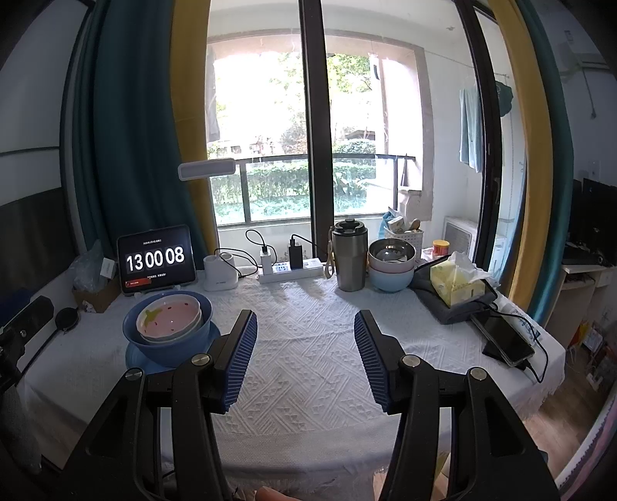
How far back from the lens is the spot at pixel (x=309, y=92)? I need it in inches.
It's 25.4 inches away.

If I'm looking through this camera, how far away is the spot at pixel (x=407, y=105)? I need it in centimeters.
About 191.4 centimeters.

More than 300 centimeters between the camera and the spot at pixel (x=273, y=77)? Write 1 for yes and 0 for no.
0

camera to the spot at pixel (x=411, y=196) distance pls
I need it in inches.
Roughly 86.3 inches.

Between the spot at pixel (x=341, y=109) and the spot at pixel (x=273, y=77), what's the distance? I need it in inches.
Approximately 29.4 inches.

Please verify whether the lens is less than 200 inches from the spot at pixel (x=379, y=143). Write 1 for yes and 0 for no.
1

